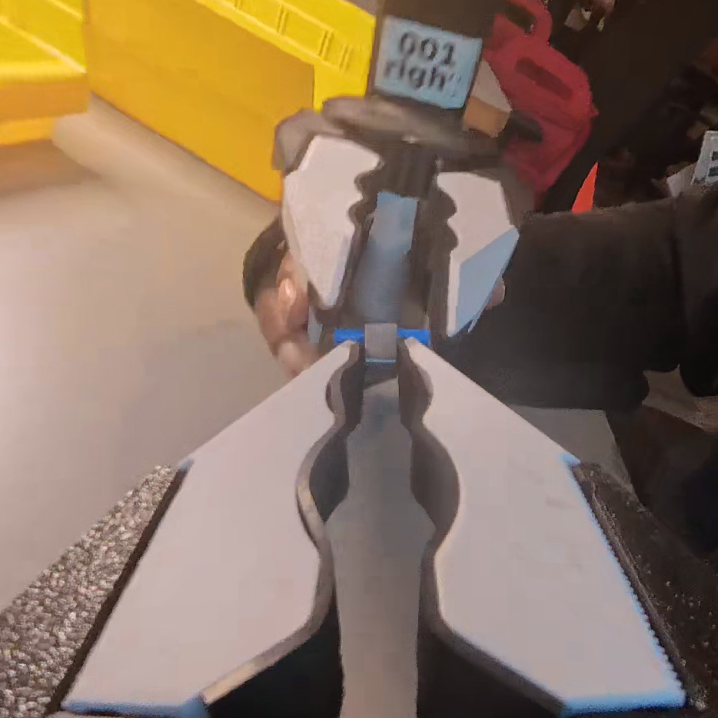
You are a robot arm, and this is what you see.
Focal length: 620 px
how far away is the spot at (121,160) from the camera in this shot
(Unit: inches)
About 17.1 inches.
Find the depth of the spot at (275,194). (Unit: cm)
About 46.1 centimeters.
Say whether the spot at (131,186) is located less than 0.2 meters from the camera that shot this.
no
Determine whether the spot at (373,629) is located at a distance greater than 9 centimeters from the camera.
yes
